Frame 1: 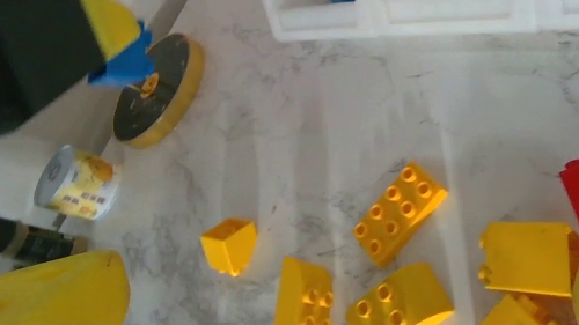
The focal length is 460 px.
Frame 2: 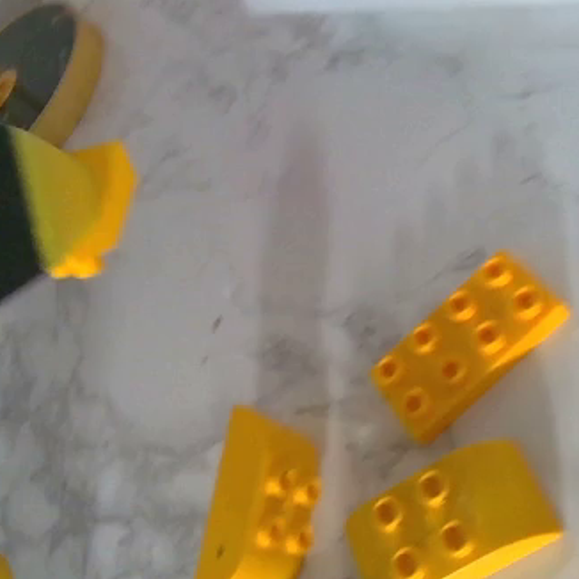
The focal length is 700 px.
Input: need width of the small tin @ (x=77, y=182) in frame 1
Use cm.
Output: 8.9
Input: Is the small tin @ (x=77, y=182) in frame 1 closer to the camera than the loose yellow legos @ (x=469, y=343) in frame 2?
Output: No
